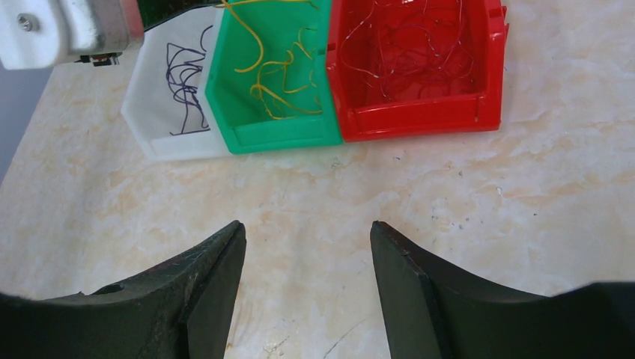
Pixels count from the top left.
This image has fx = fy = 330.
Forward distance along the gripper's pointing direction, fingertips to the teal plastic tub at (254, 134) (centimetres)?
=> 15.3 cm
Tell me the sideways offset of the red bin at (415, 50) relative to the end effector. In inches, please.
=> 3.9 in right
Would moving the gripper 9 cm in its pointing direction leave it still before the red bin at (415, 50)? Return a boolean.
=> True
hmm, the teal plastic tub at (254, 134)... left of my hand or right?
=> Left
